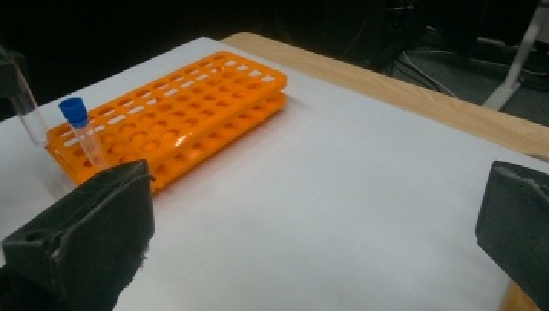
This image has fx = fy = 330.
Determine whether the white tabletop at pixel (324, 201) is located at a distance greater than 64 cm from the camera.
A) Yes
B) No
B

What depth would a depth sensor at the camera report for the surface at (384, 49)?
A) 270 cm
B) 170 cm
B

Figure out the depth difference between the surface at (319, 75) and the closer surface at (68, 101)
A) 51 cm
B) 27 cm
B

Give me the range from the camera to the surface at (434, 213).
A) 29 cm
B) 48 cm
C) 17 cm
A

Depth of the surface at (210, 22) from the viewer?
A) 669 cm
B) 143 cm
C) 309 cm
B

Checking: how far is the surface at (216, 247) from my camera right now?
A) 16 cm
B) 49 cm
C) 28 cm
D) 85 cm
C

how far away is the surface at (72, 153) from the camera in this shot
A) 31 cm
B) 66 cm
A

